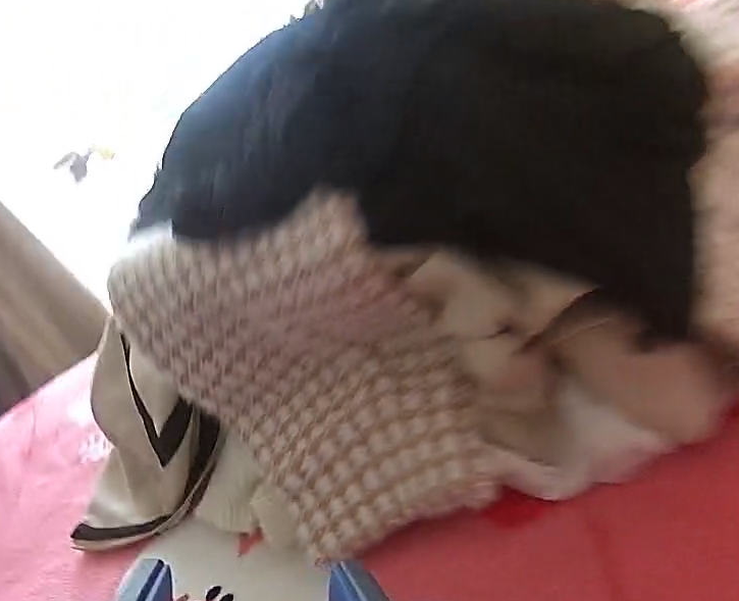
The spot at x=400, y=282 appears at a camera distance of 12.7 in.
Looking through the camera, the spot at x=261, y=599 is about 14.8 in away.
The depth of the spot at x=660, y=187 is 12.2 in.
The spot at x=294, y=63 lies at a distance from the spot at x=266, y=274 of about 4.0 in.
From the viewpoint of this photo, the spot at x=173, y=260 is 14.0 in away.
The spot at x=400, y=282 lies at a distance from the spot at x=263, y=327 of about 2.8 in.
